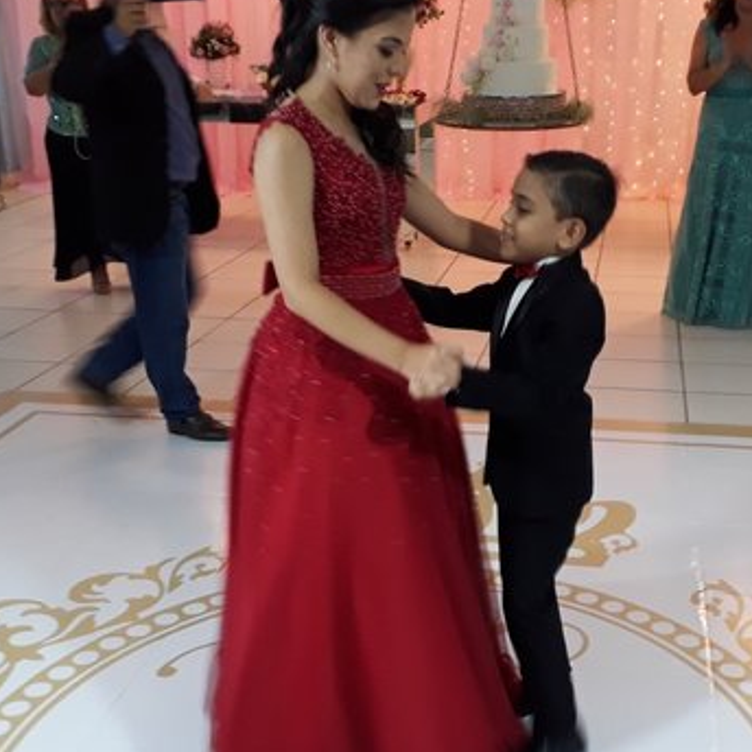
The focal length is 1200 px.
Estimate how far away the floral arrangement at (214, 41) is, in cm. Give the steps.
Endpoints: (189, 47), (240, 47)
Actual span ≈ 30.6 cm
Span in the image = 240 - 189 = 51 px
Distance = focal length × actual span / span in the image = 1200 × 30.6 / 51 = 720.0 cm
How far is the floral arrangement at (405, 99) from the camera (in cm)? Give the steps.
Endpoints: (383, 100), (427, 98)
Actual span ≈ 23.9 cm
Span in the image = √((427 - 383)² + (100 - 98)²) = 44 px
Distance = focal length × actual span / span in the image = 1200 × 23.9 / 44 = 651.8 cm
